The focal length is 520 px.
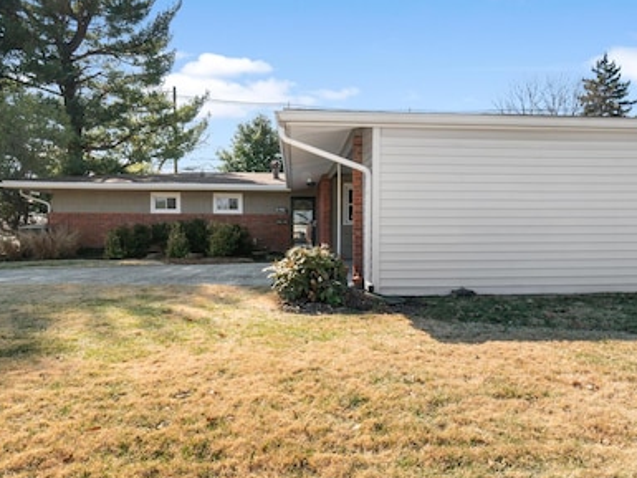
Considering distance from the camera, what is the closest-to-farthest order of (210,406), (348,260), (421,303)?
(210,406) < (421,303) < (348,260)

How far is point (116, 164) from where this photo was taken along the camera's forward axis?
23.5 metres

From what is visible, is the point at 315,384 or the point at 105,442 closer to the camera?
the point at 105,442

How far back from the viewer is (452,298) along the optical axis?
734 cm

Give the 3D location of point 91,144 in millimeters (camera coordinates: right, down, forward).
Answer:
(-9847, -4145, 23136)

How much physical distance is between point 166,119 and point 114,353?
20.6 m

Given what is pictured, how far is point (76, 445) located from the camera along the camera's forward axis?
300 centimetres

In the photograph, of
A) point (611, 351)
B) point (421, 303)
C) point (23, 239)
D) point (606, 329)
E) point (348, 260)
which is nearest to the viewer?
point (611, 351)

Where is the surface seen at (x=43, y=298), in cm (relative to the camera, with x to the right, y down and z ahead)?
(-374, 80, 736)

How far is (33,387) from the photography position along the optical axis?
386 cm

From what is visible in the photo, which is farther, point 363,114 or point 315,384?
point 363,114

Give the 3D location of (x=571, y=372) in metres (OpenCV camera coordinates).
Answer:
(1.98, 1.04, 4.00)

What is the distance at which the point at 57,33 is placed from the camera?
2155 cm

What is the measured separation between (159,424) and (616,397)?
3007mm

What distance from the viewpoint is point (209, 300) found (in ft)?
24.0

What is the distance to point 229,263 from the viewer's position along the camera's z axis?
1373cm

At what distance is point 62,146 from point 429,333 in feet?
61.1

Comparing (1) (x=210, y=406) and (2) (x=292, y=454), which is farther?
(1) (x=210, y=406)

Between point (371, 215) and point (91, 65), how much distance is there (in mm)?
19886

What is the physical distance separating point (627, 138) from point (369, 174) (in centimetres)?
403

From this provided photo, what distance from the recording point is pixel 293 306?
6.62m

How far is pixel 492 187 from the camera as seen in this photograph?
7.59 meters

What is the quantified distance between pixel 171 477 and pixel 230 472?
29cm
